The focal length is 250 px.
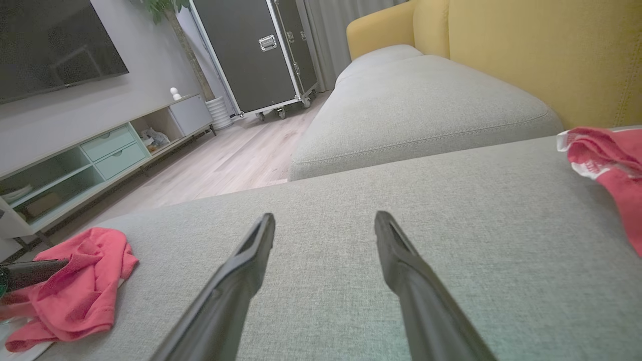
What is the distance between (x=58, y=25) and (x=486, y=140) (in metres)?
2.910

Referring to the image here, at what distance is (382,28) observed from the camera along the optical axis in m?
2.183

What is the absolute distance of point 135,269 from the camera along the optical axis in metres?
0.277

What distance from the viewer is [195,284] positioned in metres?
0.223

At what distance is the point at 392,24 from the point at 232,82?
1.585 meters

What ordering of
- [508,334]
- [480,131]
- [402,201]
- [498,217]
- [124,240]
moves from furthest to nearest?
[480,131] > [124,240] > [402,201] > [498,217] > [508,334]

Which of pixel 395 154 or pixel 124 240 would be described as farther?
pixel 395 154

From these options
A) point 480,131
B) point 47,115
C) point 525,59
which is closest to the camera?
point 480,131

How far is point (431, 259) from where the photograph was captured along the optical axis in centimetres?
17.6

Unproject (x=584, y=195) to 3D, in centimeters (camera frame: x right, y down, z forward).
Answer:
(21.0, -0.5, 18.9)

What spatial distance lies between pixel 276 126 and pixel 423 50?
4.493ft

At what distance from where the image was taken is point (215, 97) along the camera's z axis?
10.323 ft

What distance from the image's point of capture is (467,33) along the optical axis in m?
0.933

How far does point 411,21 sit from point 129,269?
2616 mm

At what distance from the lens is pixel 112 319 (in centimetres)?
21.0

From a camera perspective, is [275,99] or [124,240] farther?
[275,99]

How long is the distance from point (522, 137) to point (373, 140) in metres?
0.264

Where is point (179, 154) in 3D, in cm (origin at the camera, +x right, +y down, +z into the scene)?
(-150.7, -49.4, 259.6)

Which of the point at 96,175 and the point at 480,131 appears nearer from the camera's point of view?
the point at 480,131

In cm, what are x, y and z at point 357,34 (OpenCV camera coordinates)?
(33.1, -155.4, 228.0)

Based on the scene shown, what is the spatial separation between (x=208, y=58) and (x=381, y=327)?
399.4 centimetres

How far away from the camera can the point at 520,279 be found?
148mm

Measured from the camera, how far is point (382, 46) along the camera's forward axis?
2.264m
